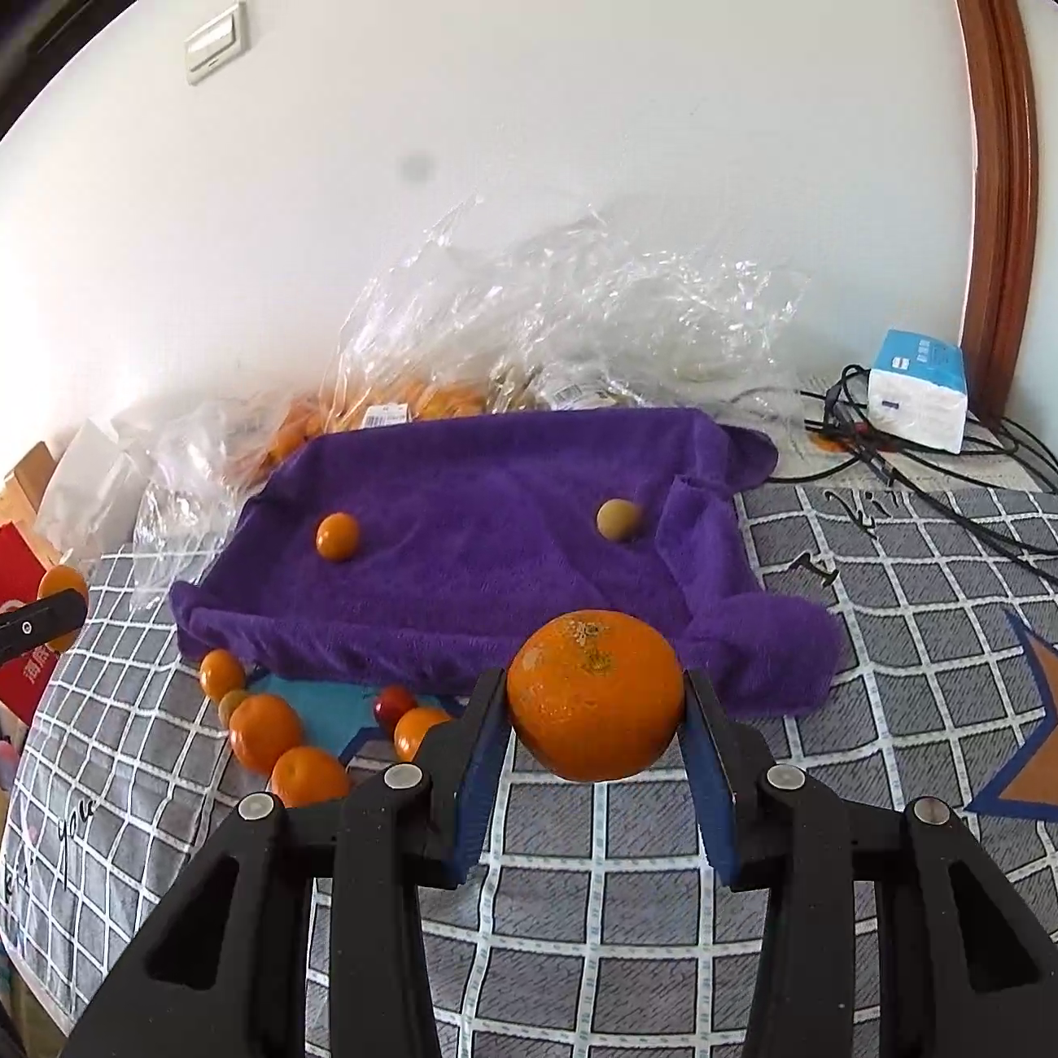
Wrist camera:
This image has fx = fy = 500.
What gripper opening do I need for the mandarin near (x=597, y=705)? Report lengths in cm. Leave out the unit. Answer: 3.8
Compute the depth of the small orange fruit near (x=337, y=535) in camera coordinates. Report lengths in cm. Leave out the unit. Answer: 30.0
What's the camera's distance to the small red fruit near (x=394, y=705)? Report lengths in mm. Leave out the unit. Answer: 214
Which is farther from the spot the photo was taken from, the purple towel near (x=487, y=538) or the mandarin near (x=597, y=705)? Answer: purple towel
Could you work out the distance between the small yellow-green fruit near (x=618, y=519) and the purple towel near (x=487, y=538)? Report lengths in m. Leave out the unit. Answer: 0.084
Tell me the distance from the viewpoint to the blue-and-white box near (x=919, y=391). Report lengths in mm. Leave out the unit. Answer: 324
